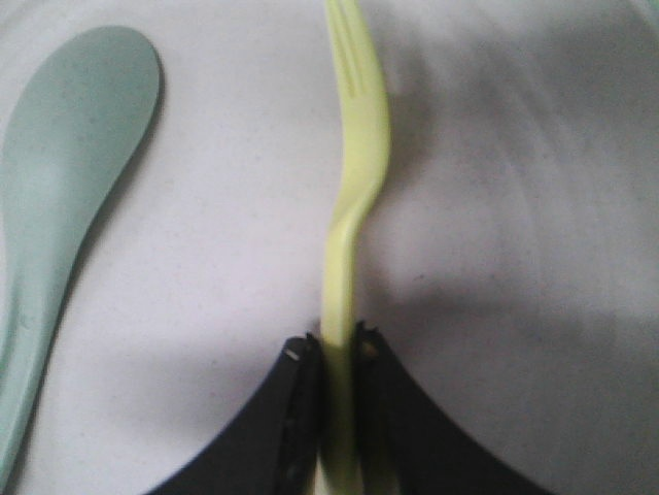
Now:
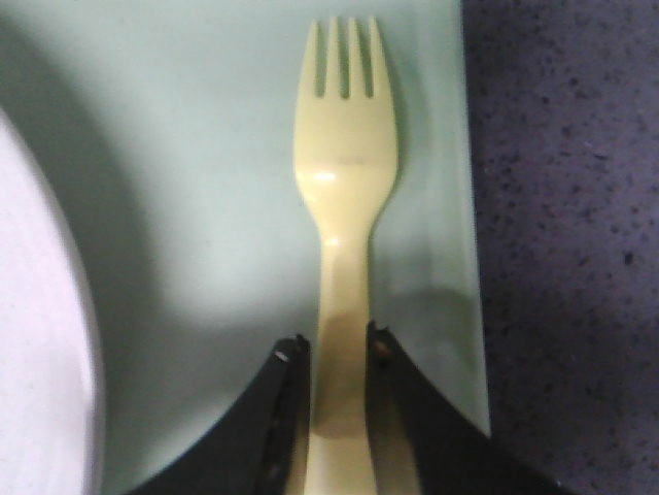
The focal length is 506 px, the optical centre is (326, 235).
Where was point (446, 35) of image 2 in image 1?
out of view
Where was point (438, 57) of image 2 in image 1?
out of view
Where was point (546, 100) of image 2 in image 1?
out of view
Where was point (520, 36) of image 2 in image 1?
out of view
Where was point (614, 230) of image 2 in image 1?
out of view
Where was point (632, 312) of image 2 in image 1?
out of view
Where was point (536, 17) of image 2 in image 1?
out of view
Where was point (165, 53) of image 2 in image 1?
out of view
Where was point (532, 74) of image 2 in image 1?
out of view
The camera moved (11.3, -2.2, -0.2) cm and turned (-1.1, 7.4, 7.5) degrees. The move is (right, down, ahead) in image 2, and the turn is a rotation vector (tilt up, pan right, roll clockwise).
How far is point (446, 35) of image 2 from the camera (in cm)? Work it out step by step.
Match in image 1: out of view, so can't triangulate
Depth by eye: about 13.2 cm
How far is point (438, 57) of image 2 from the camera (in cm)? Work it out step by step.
Match in image 1: out of view, so can't triangulate
Depth by eye: about 13.4 cm
